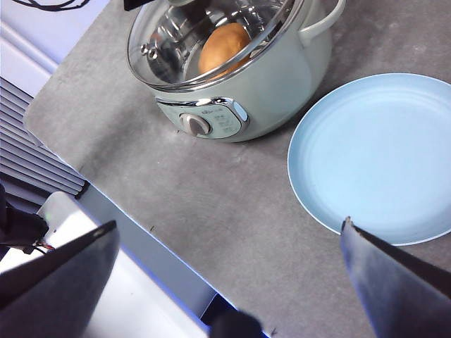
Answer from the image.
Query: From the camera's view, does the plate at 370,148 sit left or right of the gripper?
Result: right
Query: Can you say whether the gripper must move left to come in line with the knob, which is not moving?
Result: Yes
